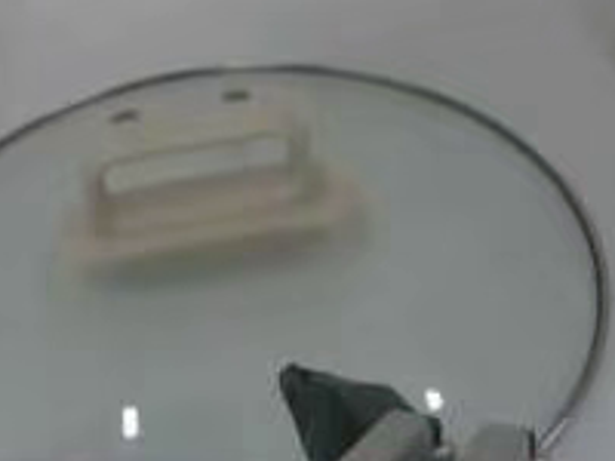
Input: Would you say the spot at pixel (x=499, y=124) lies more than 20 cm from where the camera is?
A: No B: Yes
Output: B
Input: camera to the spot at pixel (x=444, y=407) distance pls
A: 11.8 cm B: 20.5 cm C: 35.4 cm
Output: C
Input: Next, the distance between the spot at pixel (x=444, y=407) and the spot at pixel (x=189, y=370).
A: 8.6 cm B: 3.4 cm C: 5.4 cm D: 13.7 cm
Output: A
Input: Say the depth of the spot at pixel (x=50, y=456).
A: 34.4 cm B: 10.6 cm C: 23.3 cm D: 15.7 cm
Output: A
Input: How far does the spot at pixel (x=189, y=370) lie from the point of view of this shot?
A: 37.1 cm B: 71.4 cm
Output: A
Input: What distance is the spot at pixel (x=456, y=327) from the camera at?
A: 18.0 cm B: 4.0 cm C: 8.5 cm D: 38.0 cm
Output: D
